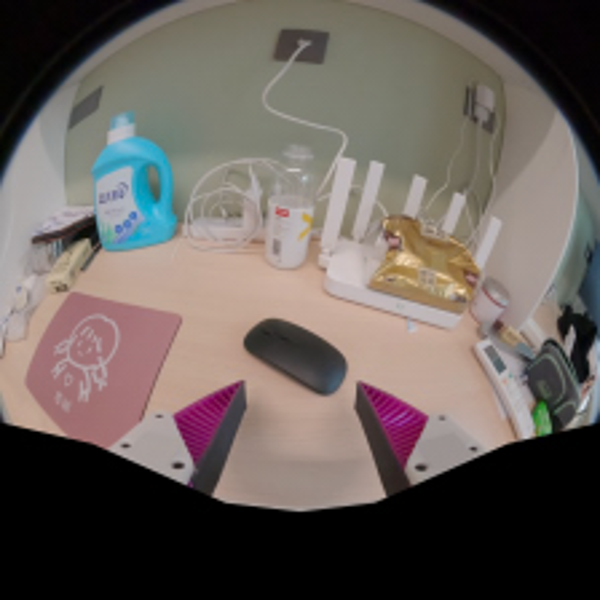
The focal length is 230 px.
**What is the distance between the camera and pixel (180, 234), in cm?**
roughly 41.5 cm

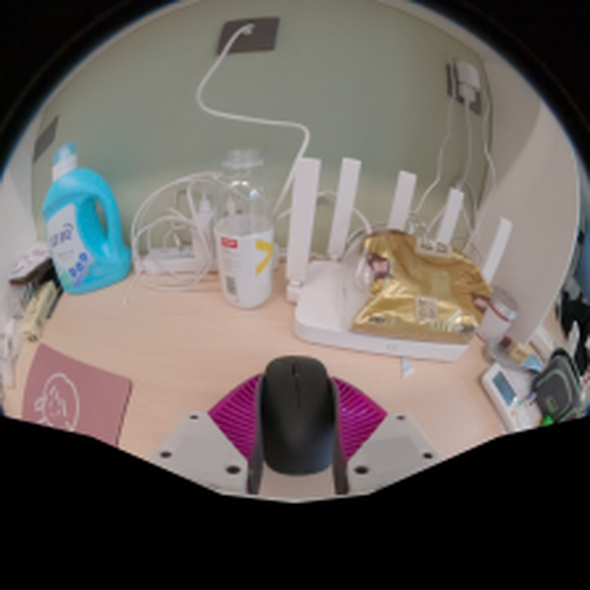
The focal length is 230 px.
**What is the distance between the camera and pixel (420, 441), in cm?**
roughly 7.1 cm

